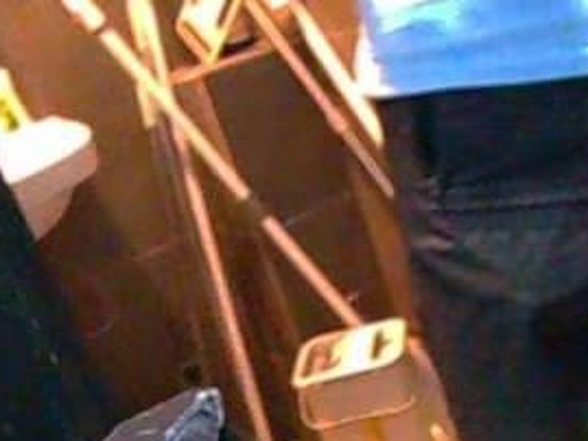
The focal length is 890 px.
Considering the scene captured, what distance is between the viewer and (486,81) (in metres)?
0.584

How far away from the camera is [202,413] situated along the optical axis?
106 millimetres

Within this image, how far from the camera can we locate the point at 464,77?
590 mm

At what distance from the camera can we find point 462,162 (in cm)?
61.3

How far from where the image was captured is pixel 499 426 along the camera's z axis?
666 mm

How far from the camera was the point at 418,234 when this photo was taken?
66.3 centimetres

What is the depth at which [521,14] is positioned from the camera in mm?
569

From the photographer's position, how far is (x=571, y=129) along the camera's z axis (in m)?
0.579

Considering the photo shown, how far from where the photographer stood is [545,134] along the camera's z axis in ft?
1.919
